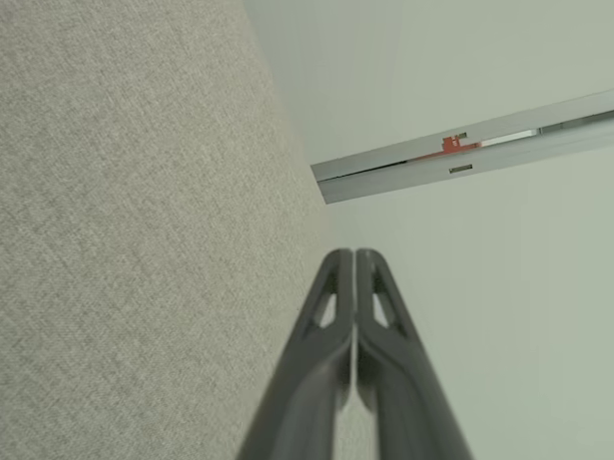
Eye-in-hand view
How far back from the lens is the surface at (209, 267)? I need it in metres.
0.251m

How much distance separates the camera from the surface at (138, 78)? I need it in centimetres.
23.2cm

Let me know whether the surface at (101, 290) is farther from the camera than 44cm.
no

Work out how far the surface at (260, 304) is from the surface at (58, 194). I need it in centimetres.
13.9cm

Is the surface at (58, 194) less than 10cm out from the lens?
no

